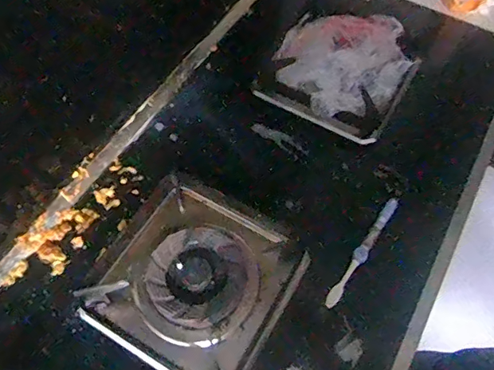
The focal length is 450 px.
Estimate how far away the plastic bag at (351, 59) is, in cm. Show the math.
Edge pixels: (272, 58), (409, 59)
Actual size ≈ 21.6 cm
Apparent size = √((409 − 272)² + (59 − 58)²) = 137 px
Depth = focal length × actual size ÷ apparent size = 450 × 21.6 ÷ 137 = 70.9 cm
